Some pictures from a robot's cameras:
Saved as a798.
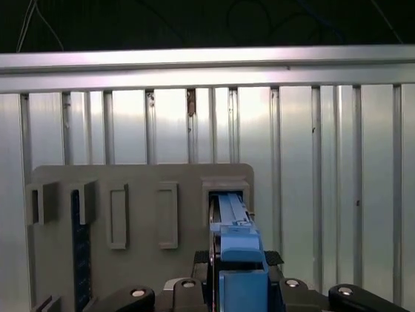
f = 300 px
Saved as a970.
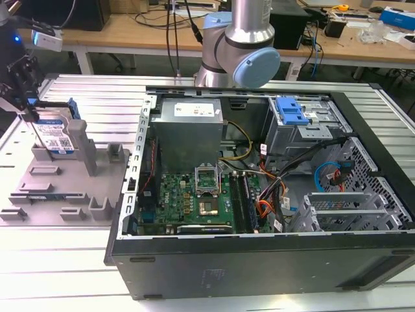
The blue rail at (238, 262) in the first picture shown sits 12 cm from the camera.
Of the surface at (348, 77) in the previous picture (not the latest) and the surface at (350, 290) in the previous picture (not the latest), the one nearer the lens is the surface at (350, 290) in the previous picture (not the latest).
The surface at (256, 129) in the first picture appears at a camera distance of 28 cm.
